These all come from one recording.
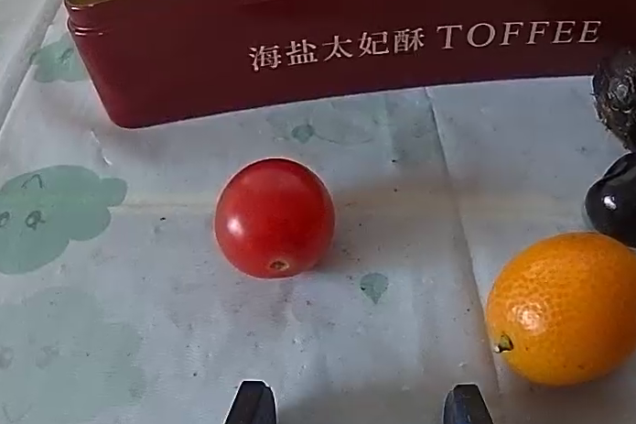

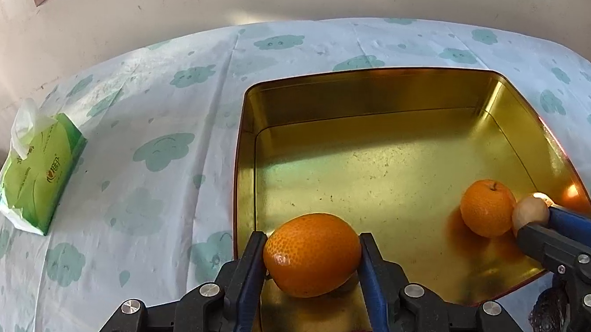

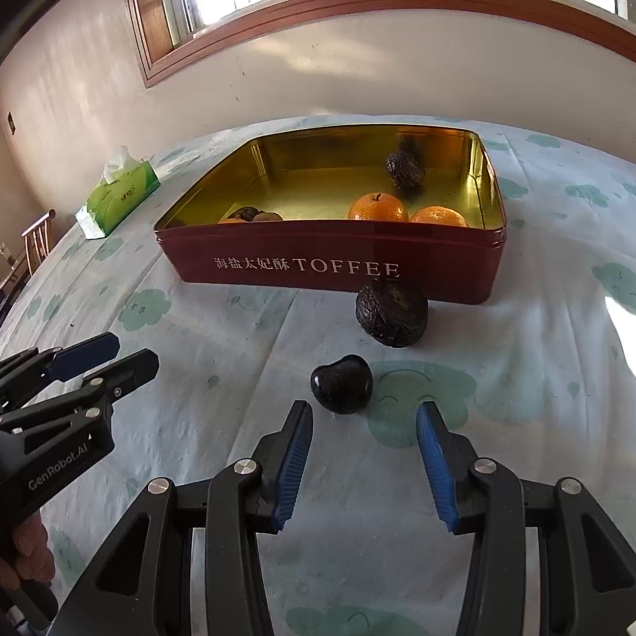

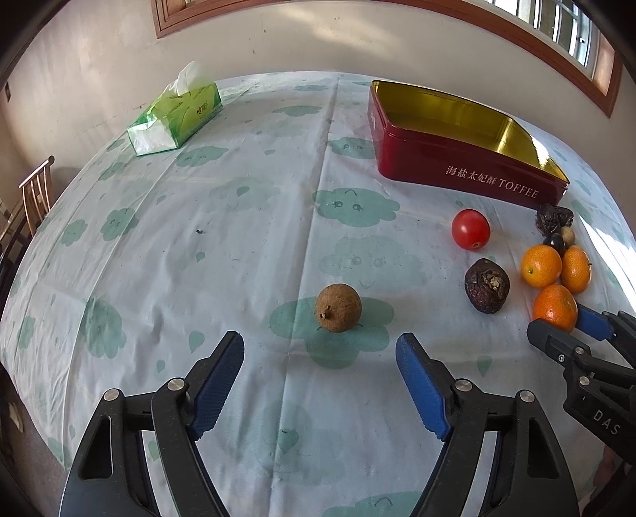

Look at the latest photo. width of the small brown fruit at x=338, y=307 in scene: 0.9 in.
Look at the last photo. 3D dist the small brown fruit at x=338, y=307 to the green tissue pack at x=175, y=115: 12.2 in.
